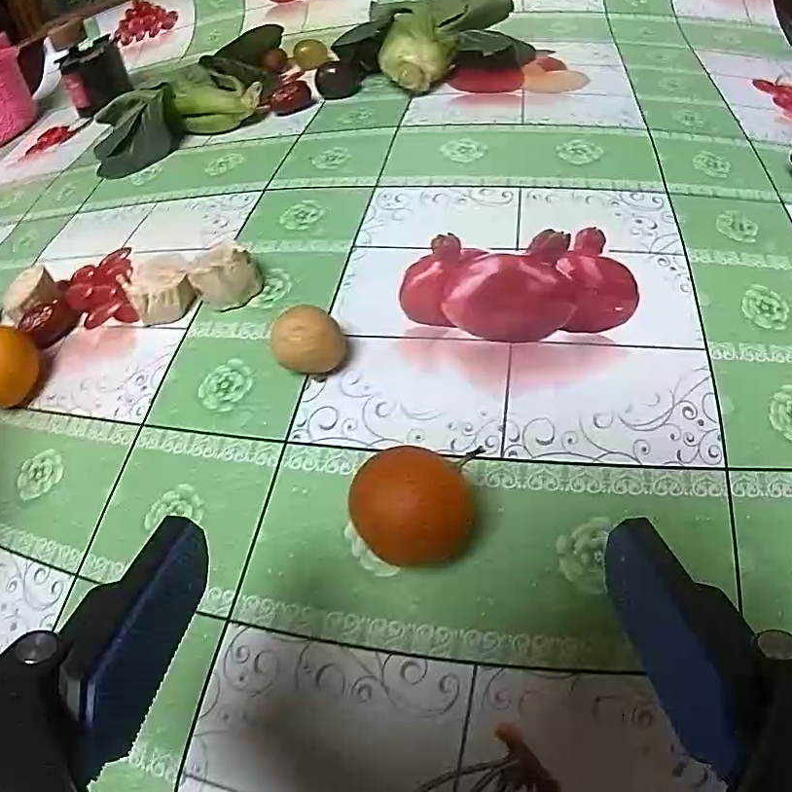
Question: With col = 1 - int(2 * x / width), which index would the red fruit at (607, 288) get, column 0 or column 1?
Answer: column 0

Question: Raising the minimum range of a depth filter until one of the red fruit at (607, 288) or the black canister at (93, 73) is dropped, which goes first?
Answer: the red fruit

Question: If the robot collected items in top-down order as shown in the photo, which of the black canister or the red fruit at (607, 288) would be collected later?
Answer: the red fruit

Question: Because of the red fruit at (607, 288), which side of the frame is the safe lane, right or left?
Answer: left

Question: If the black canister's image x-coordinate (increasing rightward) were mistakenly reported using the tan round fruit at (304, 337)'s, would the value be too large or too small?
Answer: too large

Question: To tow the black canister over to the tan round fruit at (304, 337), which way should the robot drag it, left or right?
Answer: right

